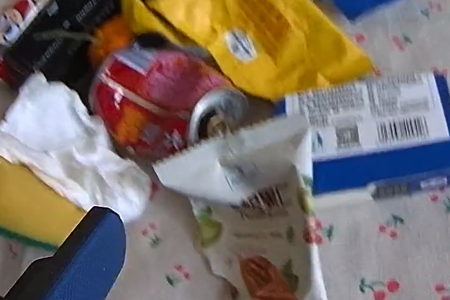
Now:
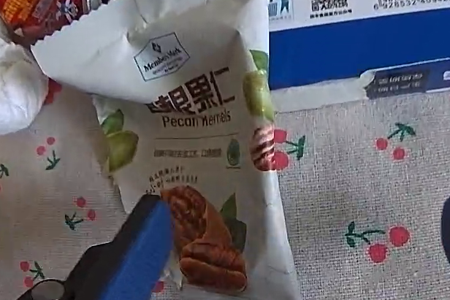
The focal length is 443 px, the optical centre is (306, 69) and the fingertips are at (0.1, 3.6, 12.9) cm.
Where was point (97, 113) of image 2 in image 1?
[193, 209]
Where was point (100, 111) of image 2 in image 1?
[195, 207]
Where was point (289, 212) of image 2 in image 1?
[323, 270]
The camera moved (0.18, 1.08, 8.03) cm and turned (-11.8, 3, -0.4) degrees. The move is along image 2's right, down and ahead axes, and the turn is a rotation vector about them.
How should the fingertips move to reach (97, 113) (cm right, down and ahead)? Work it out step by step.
Same point in image 1: (193, 209)
Lens distortion: too large to triangulate
Depth by eye: about 13.8 cm
Right of the camera: about -7.1 cm
Down from the camera: about 1.5 cm
Offset = (right, down, depth) - fingertips = (-7.1, 1.5, 13.8) - (0.1, 3.6, 12.9) = (-7.2, -2.1, 0.9) cm
Would closing now pinch that exact spot? no
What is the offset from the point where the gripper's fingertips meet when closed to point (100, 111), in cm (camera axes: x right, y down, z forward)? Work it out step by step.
Same point in image 1: (195, 207)
Lens distortion: too large to triangulate
Depth by eye: about 13.8 cm
Right of the camera: about -7.0 cm
Down from the camera: about 1.4 cm
Offset = (right, down, depth) - fingertips = (-7.0, 1.4, 13.8) - (0.1, 3.6, 12.9) = (-7.1, -2.2, 0.9) cm
Would closing now pinch that exact spot? no
